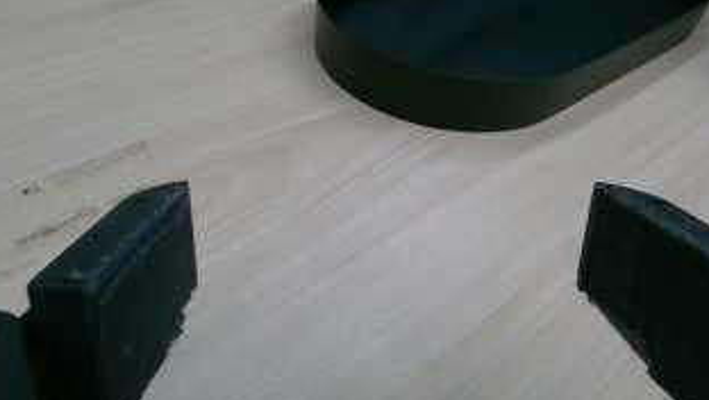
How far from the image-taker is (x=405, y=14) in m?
0.307

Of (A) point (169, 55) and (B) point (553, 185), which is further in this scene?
(A) point (169, 55)

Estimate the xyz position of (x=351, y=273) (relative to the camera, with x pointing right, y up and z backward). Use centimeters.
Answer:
(-0.1, -2.6, -17.8)

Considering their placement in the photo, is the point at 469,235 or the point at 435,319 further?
the point at 469,235

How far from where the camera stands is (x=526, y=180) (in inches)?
8.62

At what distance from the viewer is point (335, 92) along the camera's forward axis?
0.250 m

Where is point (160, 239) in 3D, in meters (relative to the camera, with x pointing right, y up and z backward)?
(-0.030, -0.006, -0.075)

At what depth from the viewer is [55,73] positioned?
0.241 meters

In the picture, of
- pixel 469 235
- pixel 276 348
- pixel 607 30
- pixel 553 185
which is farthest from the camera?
pixel 607 30

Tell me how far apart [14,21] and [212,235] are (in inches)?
7.89

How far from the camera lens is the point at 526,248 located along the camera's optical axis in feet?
0.632

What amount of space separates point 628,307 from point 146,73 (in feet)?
0.782

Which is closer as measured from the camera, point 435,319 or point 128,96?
point 435,319

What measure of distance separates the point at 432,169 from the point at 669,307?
0.477 feet

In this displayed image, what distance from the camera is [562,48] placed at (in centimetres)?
29.6

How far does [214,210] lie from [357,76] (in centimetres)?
9.7

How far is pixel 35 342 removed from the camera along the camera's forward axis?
62mm

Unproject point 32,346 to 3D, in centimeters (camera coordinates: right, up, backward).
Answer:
(-4.0, -1.8, -6.2)

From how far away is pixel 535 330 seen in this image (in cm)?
17.0

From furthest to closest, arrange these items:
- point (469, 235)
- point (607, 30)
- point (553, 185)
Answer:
point (607, 30), point (553, 185), point (469, 235)

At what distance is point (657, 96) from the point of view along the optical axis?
0.898 feet

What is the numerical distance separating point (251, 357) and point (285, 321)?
0.052 feet
